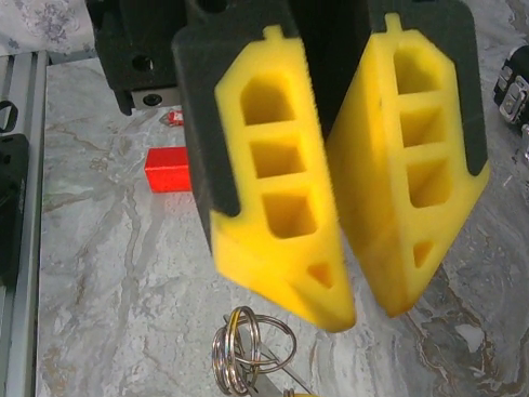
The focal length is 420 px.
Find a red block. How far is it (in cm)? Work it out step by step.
Pixel: (167, 168)
Opposite edges: (166, 147), (168, 190)
Size in pixels = √((168 - 166)² + (190 - 147)²) = 43 px
Real size ≈ 3.9 cm
Depth = focal length · real size / size in pixels = 420 · 3.9 / 43 = 38.1 cm
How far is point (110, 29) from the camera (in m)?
0.107
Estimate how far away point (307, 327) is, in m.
0.302
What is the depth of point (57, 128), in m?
0.463
